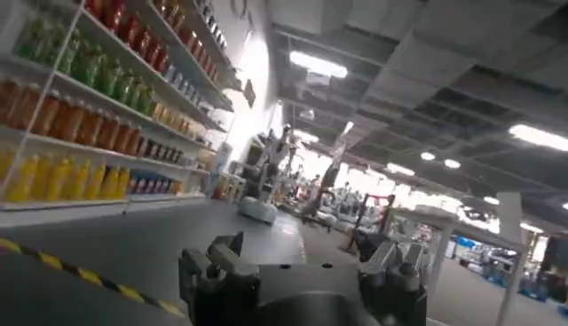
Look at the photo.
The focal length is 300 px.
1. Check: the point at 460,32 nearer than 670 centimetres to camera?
yes
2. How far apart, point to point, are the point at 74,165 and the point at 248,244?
around 167 centimetres
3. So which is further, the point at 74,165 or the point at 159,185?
the point at 159,185
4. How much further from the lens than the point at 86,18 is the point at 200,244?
around 97 centimetres
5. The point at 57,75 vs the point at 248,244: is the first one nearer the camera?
yes
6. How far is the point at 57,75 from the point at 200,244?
around 146 centimetres
